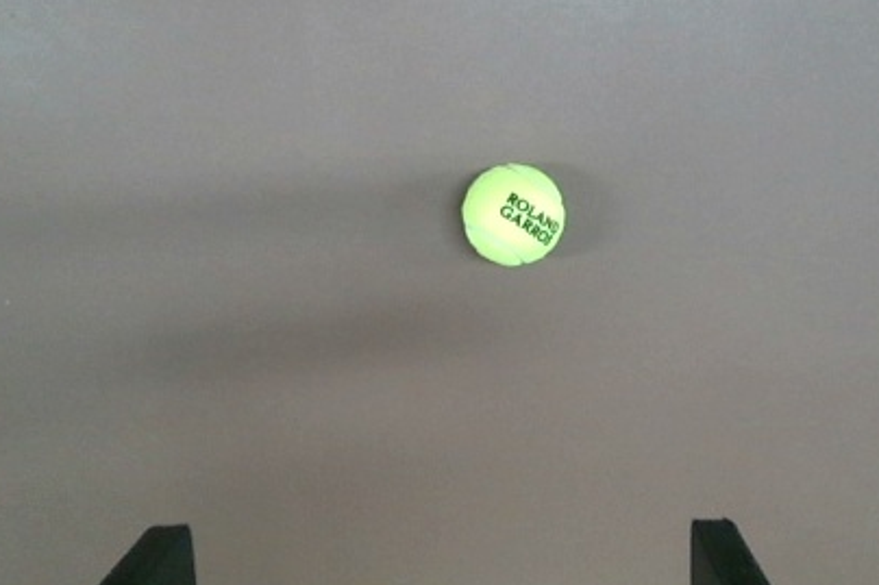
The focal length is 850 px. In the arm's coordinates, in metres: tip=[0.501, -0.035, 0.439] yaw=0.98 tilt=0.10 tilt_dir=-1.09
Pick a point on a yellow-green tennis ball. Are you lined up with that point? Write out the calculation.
Yellow-green tennis ball: at (516, 214)
Going straight down, the gripper lands at: (504, 199)
Offset right in the picture ≈ 0.008 m
Offset up in the picture ≈ -0.009 m
Picture right, in the arm's axes = (cos(yaw), sin(yaw)) = (cos(0.98), sin(0.98)) = (0.557, 0.830)
Picture up, in the arm's axes = (-sin(yaw), cos(yaw)) = (-0.830, 0.557)
Move = offset right × picture right + offset up × picture up = 0.008 × (0.557, 0.830) + (-0.009) × (-0.830, 0.557) = (0.012, 0.002) m
New position = tip + move = (0.501, -0.035) + (0.012, 0.002) = (0.513, -0.033) m
Distance to move = √(0.012² + 0.002²) = 0.012 m
Lined up (within 0.02 m)? 0.012 < 0.02, so yes
